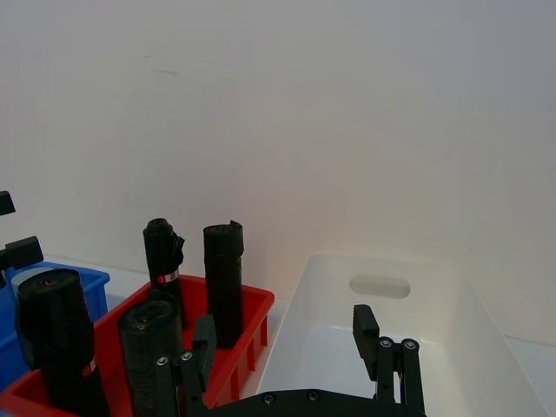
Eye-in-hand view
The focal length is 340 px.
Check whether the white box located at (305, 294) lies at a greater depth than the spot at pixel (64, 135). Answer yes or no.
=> no
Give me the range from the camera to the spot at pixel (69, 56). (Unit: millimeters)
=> 554mm
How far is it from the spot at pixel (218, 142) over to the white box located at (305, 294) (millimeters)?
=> 259mm
